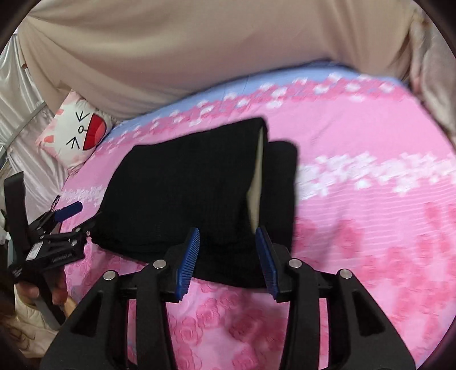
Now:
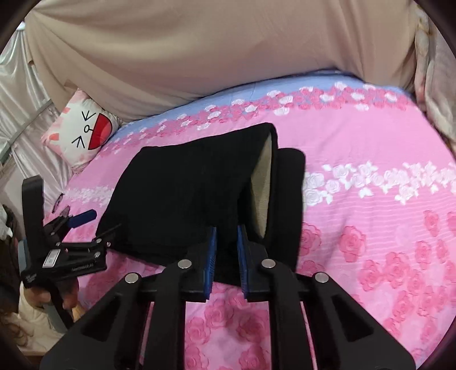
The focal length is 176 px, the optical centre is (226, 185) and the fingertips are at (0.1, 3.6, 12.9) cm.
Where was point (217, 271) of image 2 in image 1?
[207, 269]
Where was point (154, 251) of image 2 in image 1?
[145, 249]
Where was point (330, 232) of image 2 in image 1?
[326, 226]
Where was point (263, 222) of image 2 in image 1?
[254, 217]
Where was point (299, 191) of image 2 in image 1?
[292, 184]
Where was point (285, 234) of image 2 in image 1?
[278, 229]
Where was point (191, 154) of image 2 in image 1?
[179, 149]
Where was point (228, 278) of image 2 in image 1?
[220, 277]
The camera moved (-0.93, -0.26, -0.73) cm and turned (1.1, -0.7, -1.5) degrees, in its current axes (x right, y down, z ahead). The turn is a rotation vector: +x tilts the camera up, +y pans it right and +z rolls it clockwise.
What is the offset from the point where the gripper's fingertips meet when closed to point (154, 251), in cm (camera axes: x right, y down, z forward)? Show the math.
Match in image 1: (145, 249)
Lens distortion: too large to triangulate
Estimated depth ≈ 18.3 cm
Right of the camera ≈ -8.5 cm
Down from the camera ≈ 7.7 cm
Offset = (right, down, depth) - fingertips = (-8.5, 7.7, 18.3) - (0.1, 3.6, 12.9) = (-8.6, 4.1, 5.4) cm
Between the fingers? no
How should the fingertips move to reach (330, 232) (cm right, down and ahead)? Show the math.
Match in image 1: (326, 226)
Lens distortion: too large to triangulate
Estimated depth ≈ 15.6 cm
Right of the camera ≈ 10.8 cm
Down from the camera ≈ 4.9 cm
Offset = (right, down, depth) - fingertips = (10.8, 4.9, 15.6) - (0.1, 3.6, 12.9) = (10.7, 1.3, 2.7) cm
Between the fingers? no
